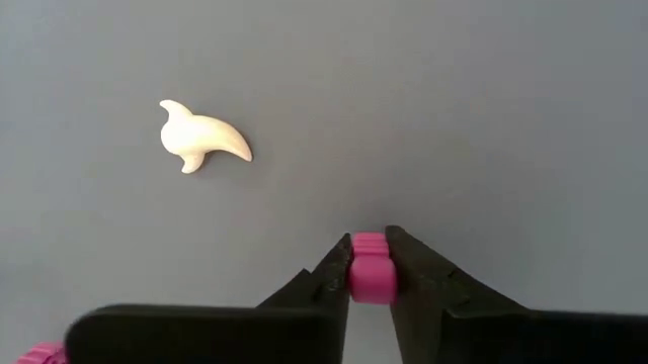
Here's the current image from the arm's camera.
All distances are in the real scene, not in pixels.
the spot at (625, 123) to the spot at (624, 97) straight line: 0.3 inches
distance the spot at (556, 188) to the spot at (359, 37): 3.1 inches
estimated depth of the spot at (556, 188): 3.9 inches
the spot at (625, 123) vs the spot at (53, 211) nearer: The spot at (625, 123)
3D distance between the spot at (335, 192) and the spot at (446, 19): 2.7 inches
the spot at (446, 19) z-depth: 4.2 inches
